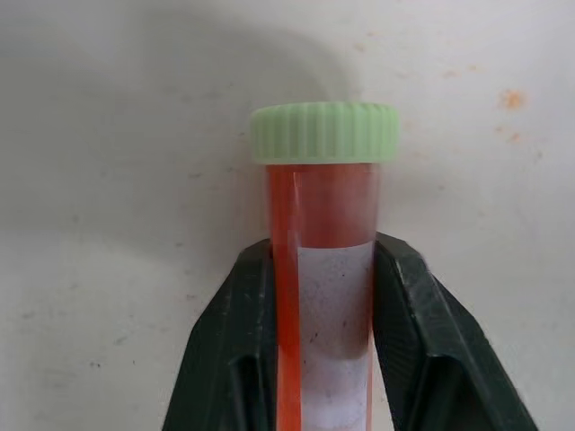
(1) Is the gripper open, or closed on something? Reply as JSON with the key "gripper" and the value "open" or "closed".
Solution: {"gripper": "closed"}
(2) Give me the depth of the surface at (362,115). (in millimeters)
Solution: roughly 70 millimetres
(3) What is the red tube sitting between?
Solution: Two black gripper fingers
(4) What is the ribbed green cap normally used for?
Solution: It is normally used to close the end of a container so the contents stay inside.
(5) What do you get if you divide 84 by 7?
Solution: Dividing 84 by 7 gives 12.
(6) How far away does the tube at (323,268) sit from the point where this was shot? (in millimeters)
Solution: roughly 79 millimetres
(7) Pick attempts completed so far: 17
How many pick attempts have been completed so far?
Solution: So far, 17 pick attempts have been completed.
